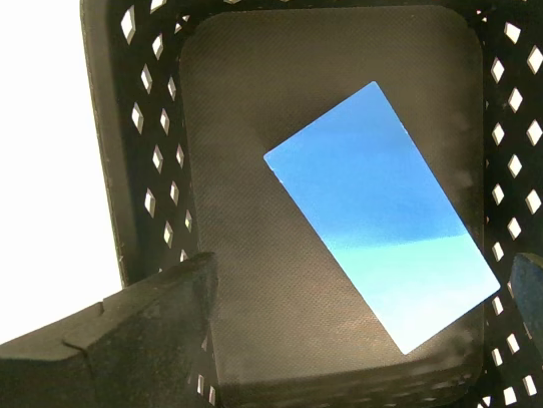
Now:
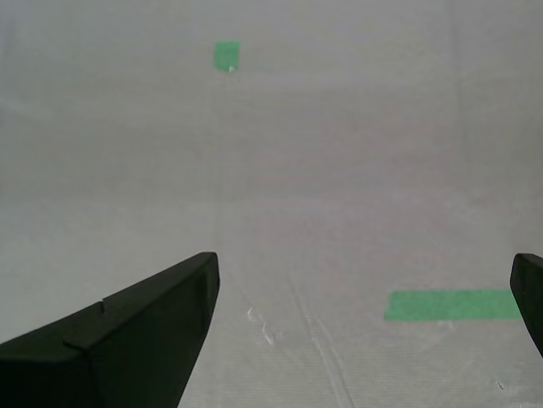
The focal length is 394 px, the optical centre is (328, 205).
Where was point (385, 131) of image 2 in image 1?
out of view
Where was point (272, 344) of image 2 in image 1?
out of view
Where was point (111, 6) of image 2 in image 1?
out of view
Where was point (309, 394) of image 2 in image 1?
out of view
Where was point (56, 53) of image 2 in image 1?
out of view
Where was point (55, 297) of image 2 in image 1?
out of view
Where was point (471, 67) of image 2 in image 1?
out of view
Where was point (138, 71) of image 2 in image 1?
out of view
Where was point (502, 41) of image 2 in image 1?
out of view
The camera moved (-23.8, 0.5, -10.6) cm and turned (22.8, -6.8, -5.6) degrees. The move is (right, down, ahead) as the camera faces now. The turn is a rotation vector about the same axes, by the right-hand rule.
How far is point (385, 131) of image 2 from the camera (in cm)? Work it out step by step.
Same point in image 1: out of view, so can't triangulate
Estimated depth: about 28.2 cm
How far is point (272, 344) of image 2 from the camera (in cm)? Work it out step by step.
Same point in image 1: out of view, so can't triangulate
Estimated depth: about 24.9 cm
